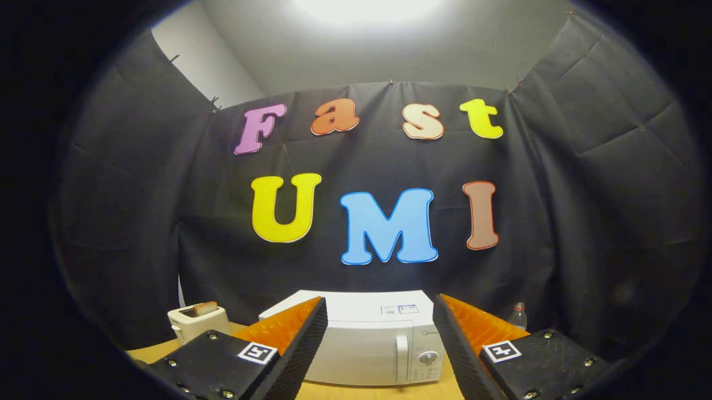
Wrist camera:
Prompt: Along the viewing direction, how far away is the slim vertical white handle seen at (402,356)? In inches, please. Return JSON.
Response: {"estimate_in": 12.4}

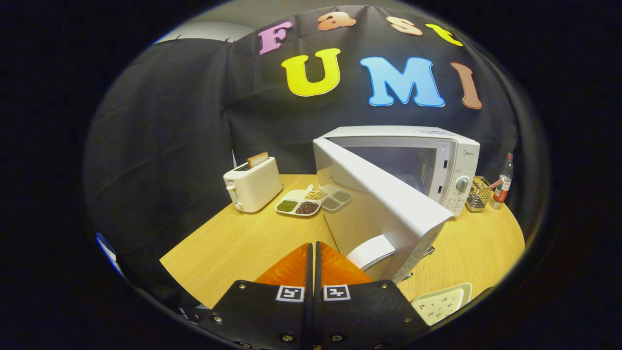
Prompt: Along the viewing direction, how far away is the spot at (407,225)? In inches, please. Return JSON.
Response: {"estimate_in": 3.4}

